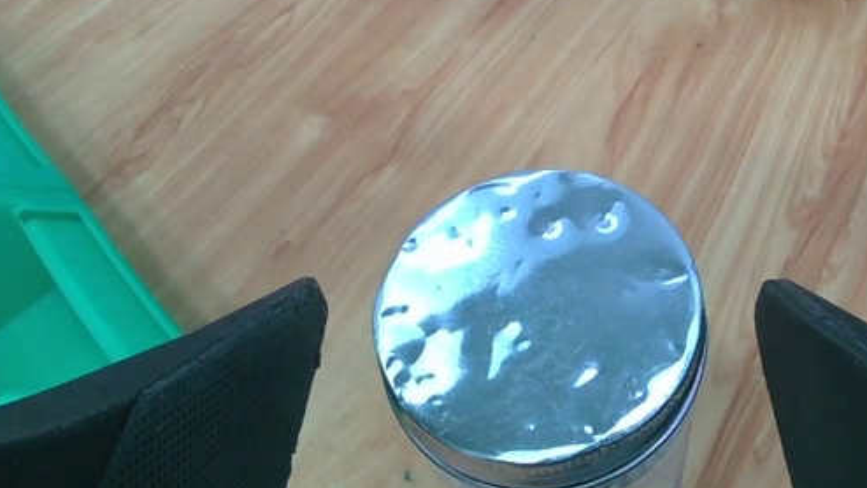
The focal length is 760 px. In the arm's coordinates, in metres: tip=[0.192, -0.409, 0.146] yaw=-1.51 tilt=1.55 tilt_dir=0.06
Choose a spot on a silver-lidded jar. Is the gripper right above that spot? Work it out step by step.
Silver-lidded jar: pixel (541, 337)
Where the gripper would land: (538, 286)
Offset right in the picture: about 0.003 m
Offset up in the picture: about -0.019 m
Picture right, in the arm's axes = (cos(yaw), sin(yaw)) = (cos(-1.51), sin(-1.51)) = (0.061, -0.998)
Picture up, in the arm's axes = (-sin(yaw), cos(yaw)) = (0.998, 0.061)
Move = offset right * picture right + offset up * picture up = 0.003 * (0.061, -0.998) + (-0.019) * (0.998, 0.061) = (-0.019, -0.004) m
Target = tip + move = (0.192, -0.409) + (-0.019, -0.004) = (0.173, -0.413) m
Distance to move = sqrt((-0.019)^2 + (-0.004)^2) = 0.019 m
Lined up (within 0.02 m)? 0.019 < 0.02, so yes
